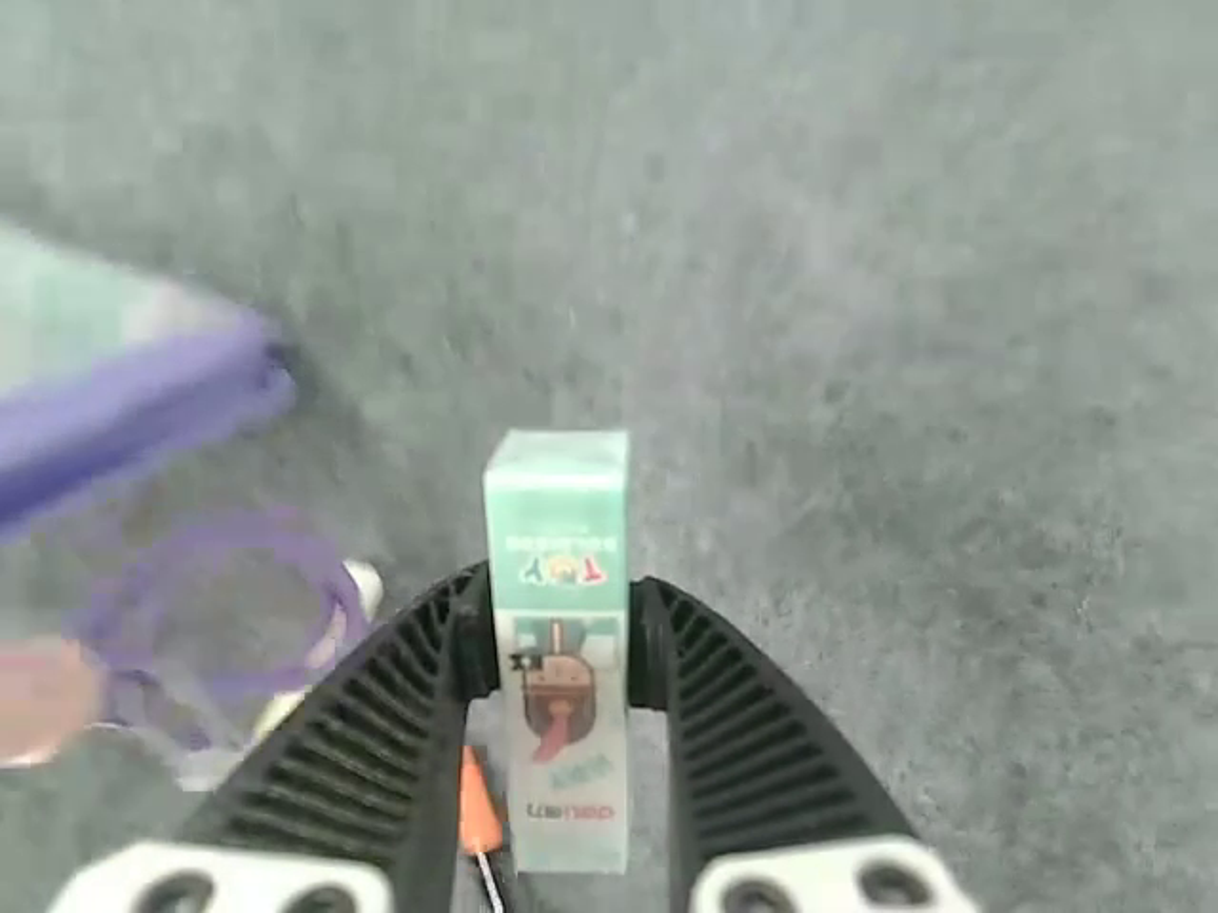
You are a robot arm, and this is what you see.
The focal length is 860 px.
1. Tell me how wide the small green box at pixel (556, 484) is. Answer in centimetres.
1.8 centimetres
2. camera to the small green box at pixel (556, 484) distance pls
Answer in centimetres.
11.3 centimetres
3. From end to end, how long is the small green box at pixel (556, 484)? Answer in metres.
0.066 metres
